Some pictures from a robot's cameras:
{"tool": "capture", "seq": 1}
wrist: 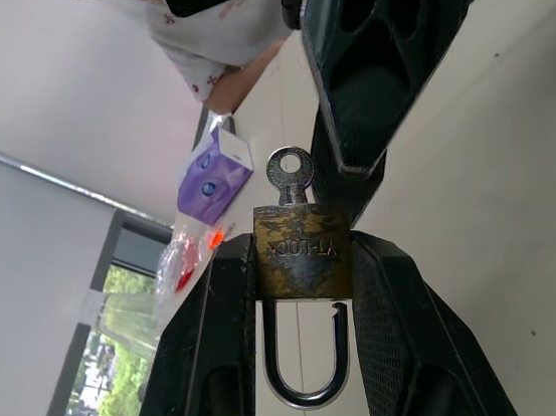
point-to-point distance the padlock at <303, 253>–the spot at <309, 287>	0.008m
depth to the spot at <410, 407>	0.062m
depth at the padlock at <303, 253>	0.092m
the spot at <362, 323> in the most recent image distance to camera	0.086m
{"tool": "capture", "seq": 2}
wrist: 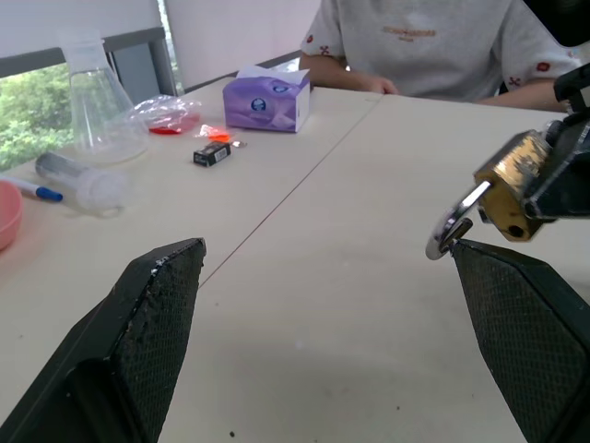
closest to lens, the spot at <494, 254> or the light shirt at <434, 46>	the spot at <494, 254>
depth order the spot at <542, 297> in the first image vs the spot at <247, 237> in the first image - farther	the spot at <542, 297> in the first image
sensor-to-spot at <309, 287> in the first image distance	0.089m
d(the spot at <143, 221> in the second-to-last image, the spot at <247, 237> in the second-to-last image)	1.038m
